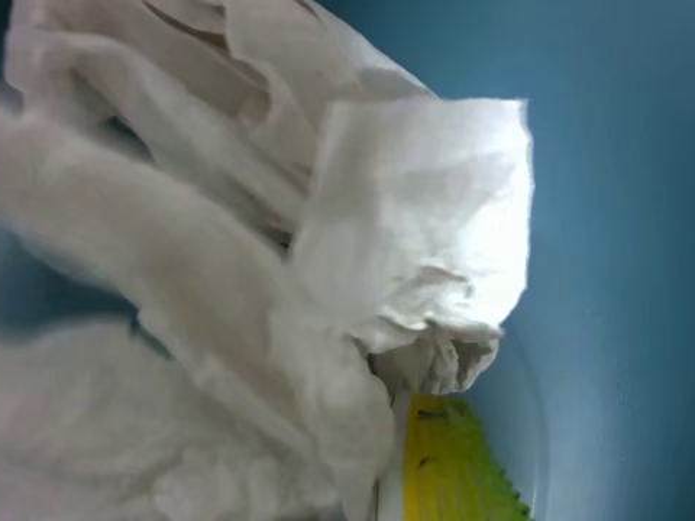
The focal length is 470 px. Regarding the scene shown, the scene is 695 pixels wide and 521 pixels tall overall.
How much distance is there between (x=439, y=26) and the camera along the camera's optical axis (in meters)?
0.083

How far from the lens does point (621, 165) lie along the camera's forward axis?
81 mm

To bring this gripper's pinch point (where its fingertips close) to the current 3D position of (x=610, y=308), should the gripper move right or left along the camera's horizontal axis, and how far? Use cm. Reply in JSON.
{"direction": "right", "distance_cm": 4.8}

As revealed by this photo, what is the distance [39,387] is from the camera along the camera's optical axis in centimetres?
10.1

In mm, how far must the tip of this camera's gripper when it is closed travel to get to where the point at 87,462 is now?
58

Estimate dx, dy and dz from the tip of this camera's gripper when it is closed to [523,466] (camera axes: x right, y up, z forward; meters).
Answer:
(0.033, -0.011, 0.003)

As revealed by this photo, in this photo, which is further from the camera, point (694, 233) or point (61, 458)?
point (61, 458)

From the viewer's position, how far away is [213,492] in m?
0.093

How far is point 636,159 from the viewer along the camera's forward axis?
7.9cm

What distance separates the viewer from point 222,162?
0.285 feet

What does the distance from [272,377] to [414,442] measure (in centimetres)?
2.8

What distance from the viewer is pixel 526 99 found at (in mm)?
85

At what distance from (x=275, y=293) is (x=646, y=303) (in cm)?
7.0

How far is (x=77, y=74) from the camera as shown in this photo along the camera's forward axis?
8.6cm

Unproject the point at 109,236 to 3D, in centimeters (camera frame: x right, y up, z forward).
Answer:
(-4.2, 0.4, 8.7)

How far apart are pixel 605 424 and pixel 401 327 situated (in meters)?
0.053

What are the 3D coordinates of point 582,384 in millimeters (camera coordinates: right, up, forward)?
(50, -26, 97)

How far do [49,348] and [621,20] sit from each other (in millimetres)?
124

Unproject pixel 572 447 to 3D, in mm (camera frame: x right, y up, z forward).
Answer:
(48, -40, 97)

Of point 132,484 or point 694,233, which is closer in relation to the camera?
point 694,233

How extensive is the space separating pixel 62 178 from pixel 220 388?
4.7 centimetres

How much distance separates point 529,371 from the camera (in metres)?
0.100

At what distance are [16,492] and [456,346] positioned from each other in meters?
0.094
